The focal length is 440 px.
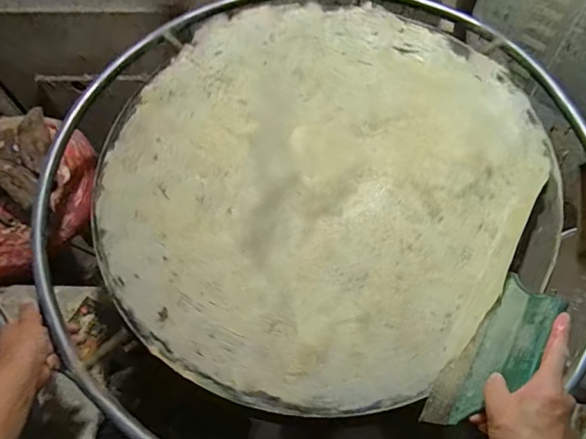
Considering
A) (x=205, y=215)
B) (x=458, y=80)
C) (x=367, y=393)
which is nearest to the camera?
(x=367, y=393)

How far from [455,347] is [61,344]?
0.48 m

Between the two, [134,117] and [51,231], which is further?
[51,231]

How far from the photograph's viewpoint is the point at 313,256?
569mm

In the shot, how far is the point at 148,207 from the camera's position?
0.62m

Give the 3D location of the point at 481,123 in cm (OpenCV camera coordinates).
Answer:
(27.7, -13.7, 64.1)

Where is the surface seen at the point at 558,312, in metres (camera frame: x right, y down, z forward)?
(0.264, 0.093, 0.411)

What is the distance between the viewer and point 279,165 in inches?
24.95

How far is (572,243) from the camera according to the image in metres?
0.74

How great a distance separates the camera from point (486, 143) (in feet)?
2.06

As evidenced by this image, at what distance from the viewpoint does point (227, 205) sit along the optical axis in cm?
61.5

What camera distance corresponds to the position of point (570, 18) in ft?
2.59

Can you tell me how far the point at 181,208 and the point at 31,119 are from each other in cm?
42.8

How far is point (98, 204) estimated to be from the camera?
2.095ft

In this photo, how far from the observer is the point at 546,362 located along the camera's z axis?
377 millimetres

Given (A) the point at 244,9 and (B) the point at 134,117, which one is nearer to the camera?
(B) the point at 134,117

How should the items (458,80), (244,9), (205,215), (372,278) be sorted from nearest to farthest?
1. (372,278)
2. (205,215)
3. (458,80)
4. (244,9)

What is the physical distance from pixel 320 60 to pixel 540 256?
0.44 metres

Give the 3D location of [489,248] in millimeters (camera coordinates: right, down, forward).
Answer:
(257, 39, 554)

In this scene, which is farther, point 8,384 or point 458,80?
point 458,80

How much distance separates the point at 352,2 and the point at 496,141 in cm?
33.6

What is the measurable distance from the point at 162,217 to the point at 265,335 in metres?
0.22

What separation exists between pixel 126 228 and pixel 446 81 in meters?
0.52
